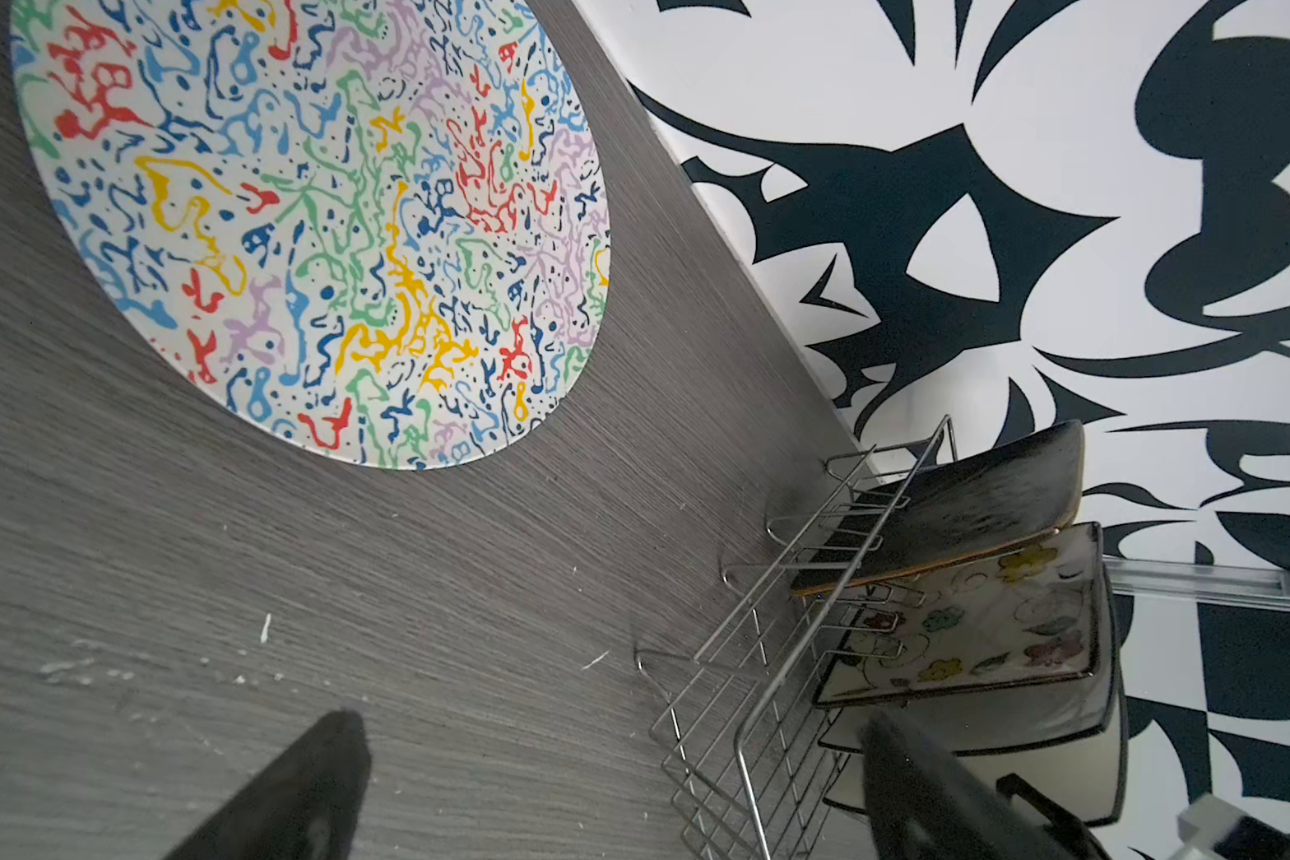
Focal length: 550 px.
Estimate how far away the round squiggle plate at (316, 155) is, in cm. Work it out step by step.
Real span ≈ 24.9 cm
Edge pixels: (58, 213), (606, 213)
Apparent span = 606 − 58 = 548 px
Distance = focal length × real span ÷ apparent span = 550 × 24.9 ÷ 548 = 25.0 cm
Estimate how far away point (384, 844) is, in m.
0.241
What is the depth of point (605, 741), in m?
0.344
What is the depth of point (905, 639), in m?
0.511
